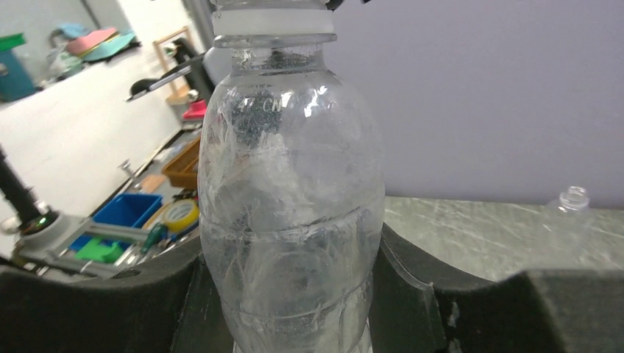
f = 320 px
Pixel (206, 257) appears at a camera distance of 9.0cm.
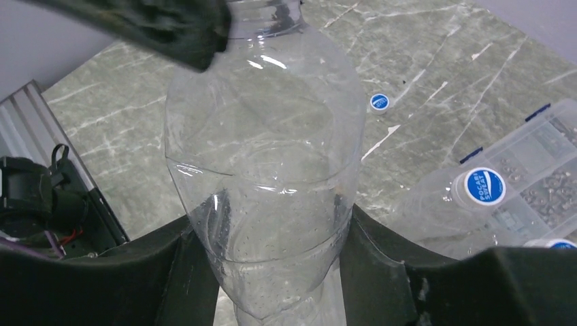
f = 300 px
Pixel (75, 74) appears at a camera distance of 57.0cm.
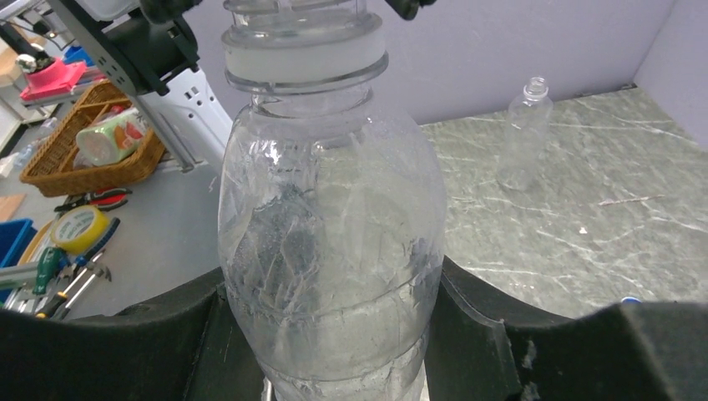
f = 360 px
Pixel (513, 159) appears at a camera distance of 60.9cm.
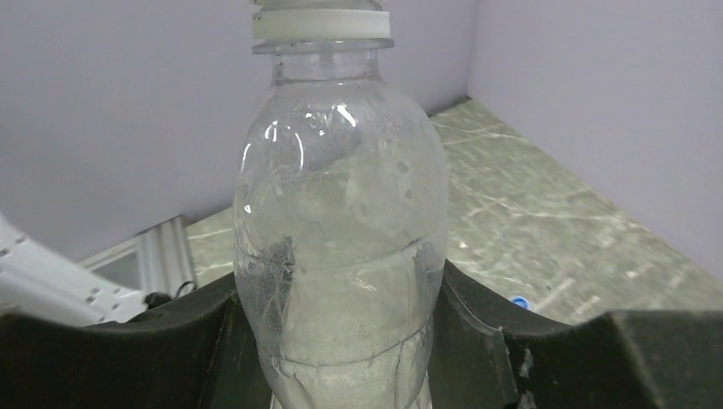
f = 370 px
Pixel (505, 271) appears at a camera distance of 59.1cm.
